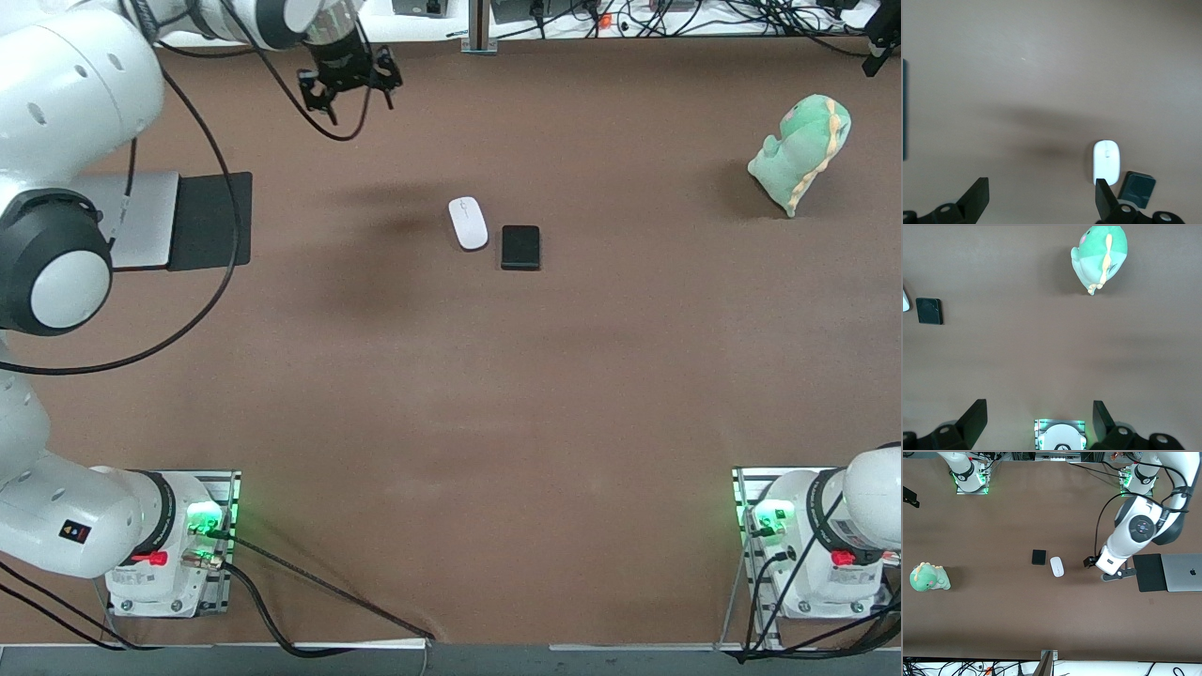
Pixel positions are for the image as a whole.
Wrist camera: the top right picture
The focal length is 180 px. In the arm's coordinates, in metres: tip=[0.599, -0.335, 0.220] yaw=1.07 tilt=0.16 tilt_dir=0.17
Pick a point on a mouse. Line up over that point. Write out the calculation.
Mouse: pixel (1106, 161)
Where the gripper would land: (1038, 120)
Offset right in the picture ≈ 0.147 m
Offset up in the picture ≈ -0.095 m
Picture right, in the arm's axes = (cos(yaw), sin(yaw)) = (cos(1.07), sin(1.07)) = (0.480, 0.877)
Picture up, in the arm's axes = (-sin(yaw), cos(yaw)) = (-0.877, 0.480)
Move = offset right × picture right + offset up × picture up = 0.147 × (0.480, 0.877) + (-0.095) × (-0.877, 0.480) = (0.154, 0.083) m
New position = tip + move = (0.599, -0.335) + (0.154, 0.083) = (0.753, -0.252) m
Distance to move = √(0.154² + 0.083²) = 0.175 m
Lined up already (within 0.02 m)? 0.175 ≥ 0.02, so no
